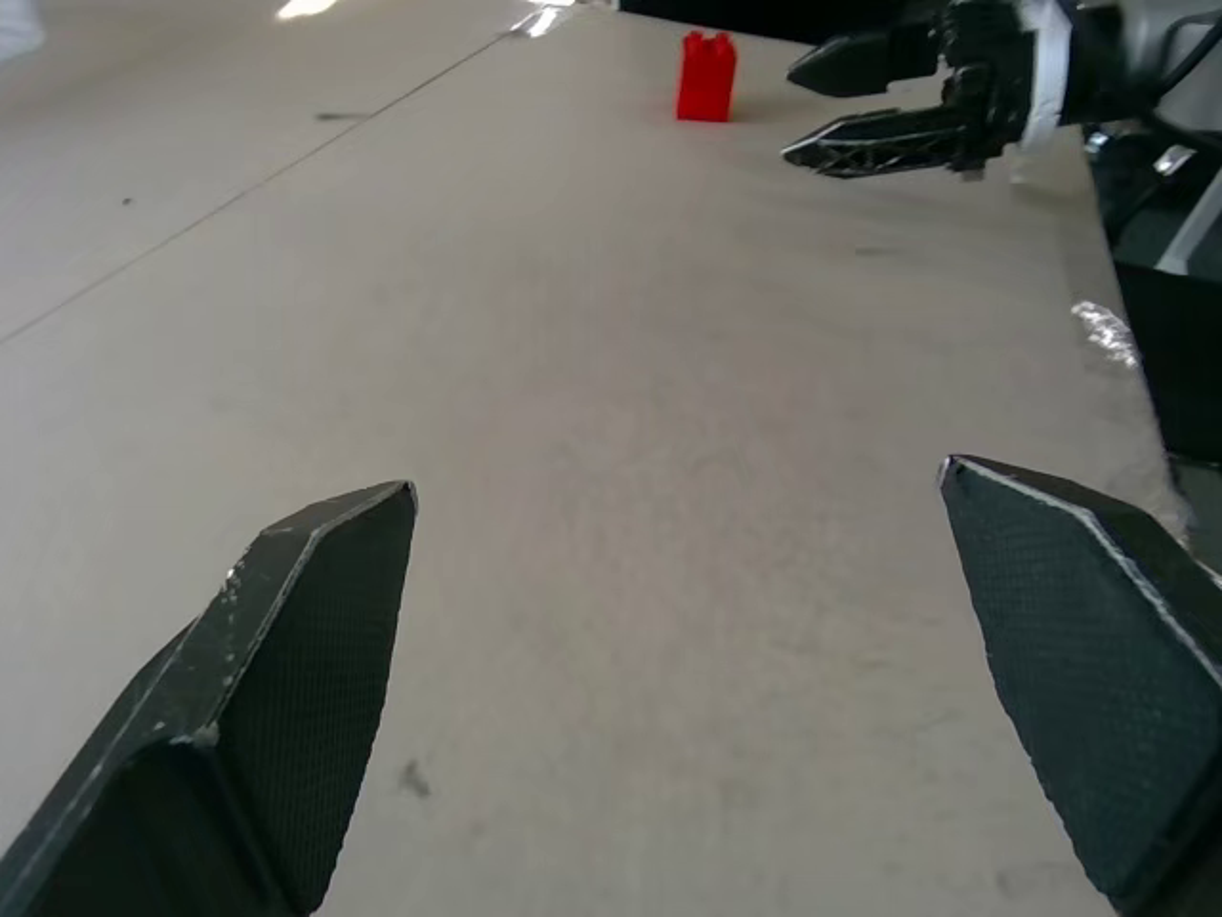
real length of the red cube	4.3 centimetres
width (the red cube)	3.1 centimetres
